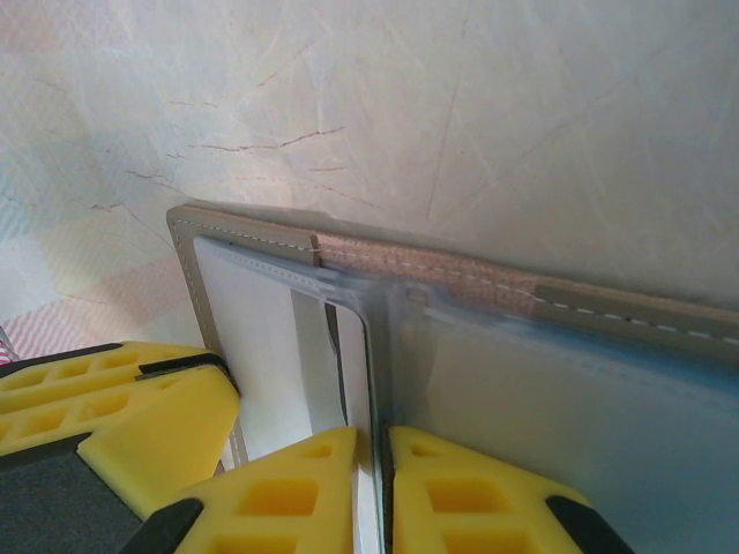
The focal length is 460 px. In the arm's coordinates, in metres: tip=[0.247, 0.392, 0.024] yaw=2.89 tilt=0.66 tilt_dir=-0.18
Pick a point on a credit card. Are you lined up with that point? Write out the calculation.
Credit card: pixel (271, 346)
Where the gripper would land if lowered vertically: (371, 449)
Offset right in the picture ~ -0.034 m
Offset up in the picture ~ 0.008 m
Picture right, in the arm's axes = (cos(yaw), sin(yaw)) = (cos(2.89), sin(2.89)) = (-0.969, 0.249)
Picture up, in the arm's axes = (-sin(yaw), cos(yaw)) = (-0.249, -0.969)
Move = offset right * picture right + offset up * picture up = -0.034 * (-0.969, 0.249) + 0.008 * (-0.249, -0.969) = (0.031, -0.016) m
Target = tip + move = (0.247, 0.392) + (0.031, -0.016) = (0.278, 0.376) m
Distance to move = sqrt(0.031**2 + (-0.016)**2) = 0.035 m
Lined up (within 0.02 m)? 0.035 >= 0.02, so no
